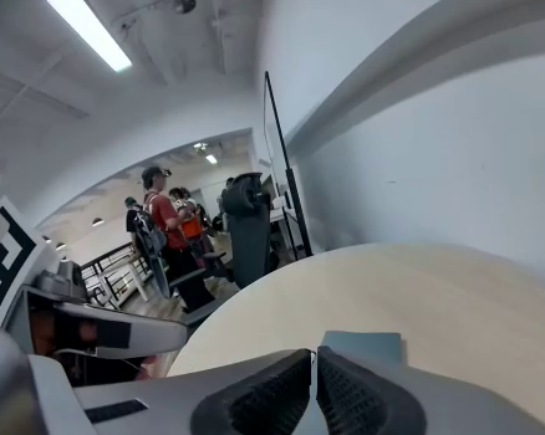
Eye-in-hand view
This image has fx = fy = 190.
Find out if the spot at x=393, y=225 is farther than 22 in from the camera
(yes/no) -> Yes.
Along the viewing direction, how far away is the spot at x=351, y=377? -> Around 5.4 cm.
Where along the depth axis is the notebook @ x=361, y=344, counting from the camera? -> Around 27.0 cm.
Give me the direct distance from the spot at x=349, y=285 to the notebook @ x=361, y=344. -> Around 25.1 cm.
